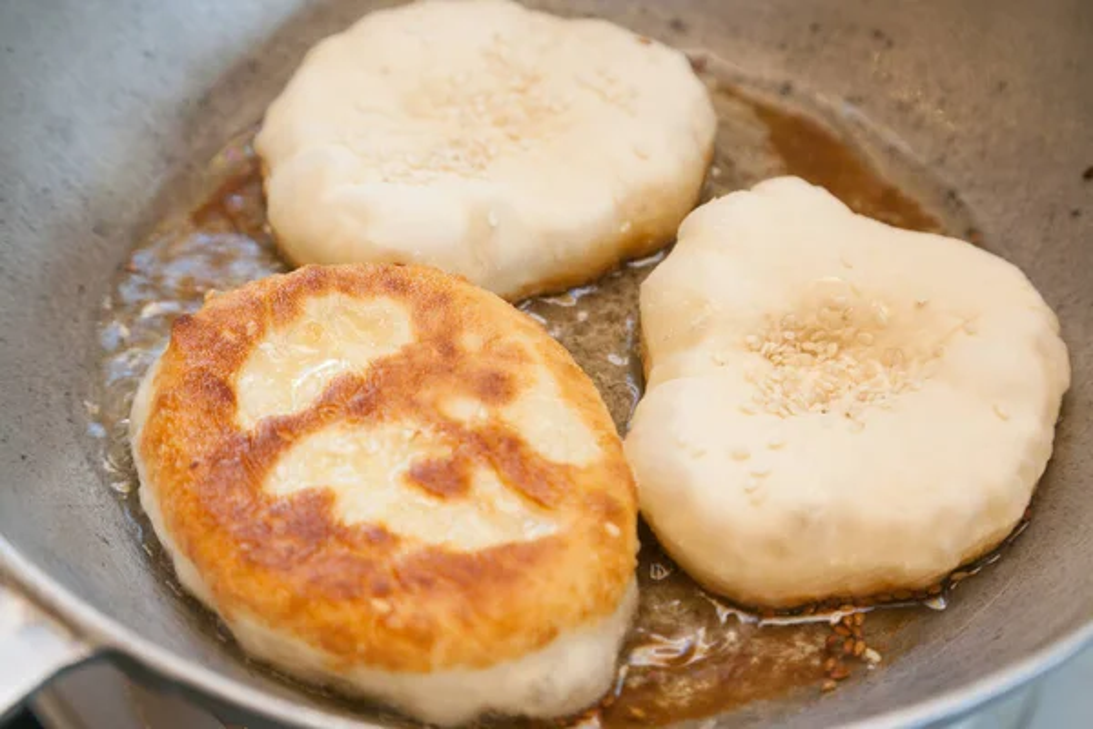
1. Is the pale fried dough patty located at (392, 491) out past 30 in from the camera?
no
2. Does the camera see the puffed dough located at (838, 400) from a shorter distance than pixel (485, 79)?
yes
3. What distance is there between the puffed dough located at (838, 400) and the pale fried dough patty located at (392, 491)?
4 in or so.
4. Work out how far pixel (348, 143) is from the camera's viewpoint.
It's roughly 15 in from the lens.
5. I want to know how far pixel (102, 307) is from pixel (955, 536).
About 8 in apart.
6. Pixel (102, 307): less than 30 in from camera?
yes
